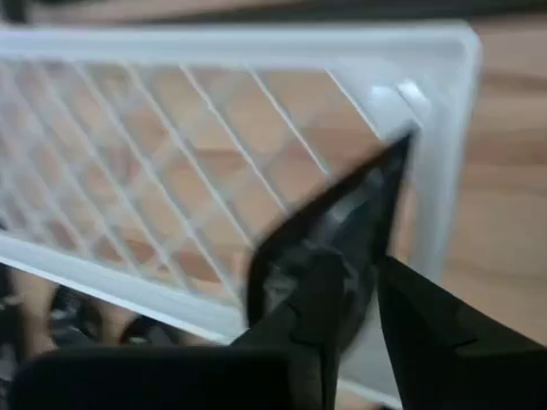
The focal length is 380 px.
Q1. What's the sideways correction so the jaws line up with the black plate at (x=331, y=232)? Round it. Spell it out.
A1. one centimetre to the left

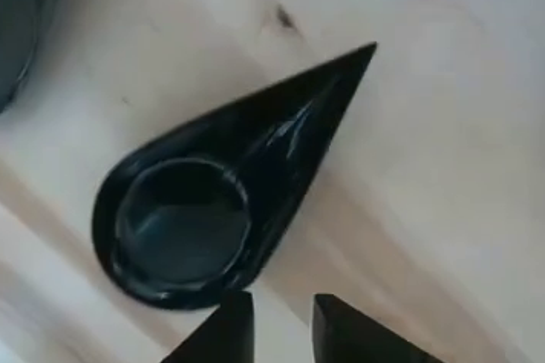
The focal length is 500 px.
Q2. What's the sideways correction so the jaws line up with the teardrop plate at (x=204, y=212)? Round it. Spell it out.
A2. two centimetres to the left

